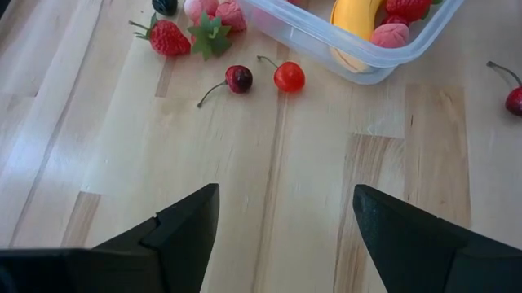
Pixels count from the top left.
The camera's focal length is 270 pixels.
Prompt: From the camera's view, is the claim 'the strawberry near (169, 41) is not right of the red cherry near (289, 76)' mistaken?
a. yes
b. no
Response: b

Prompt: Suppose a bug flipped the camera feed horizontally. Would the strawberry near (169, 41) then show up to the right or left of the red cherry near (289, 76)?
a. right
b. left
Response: a

